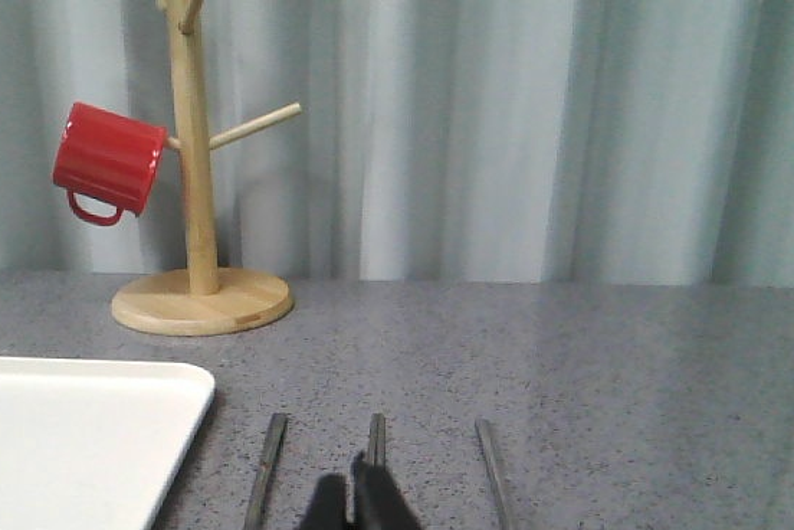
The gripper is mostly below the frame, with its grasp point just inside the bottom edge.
Q1. need to line the fingers up with the plate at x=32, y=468, which way, left or right?
A1. Left, judging by the image.

Q2. Tell me whether the jaws would still fall short of the plate once pushed 0.32 m along their axis. (yes/no)
A2. No.

